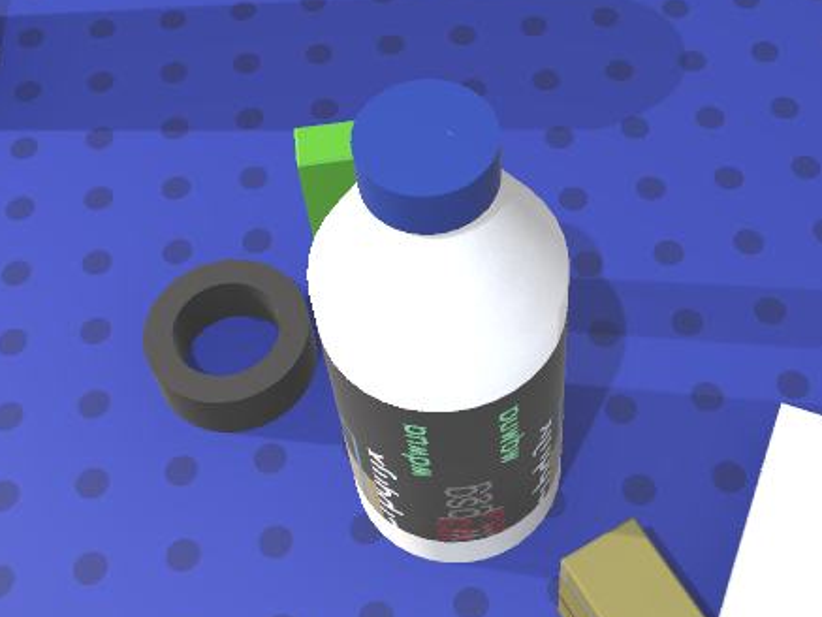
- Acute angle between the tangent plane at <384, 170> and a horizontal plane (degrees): 0
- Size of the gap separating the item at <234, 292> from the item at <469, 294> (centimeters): 2.3
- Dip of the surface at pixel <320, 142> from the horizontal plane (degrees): 0
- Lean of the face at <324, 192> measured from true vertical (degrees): 0
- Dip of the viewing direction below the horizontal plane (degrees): 58
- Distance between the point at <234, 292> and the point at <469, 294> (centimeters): 15.1
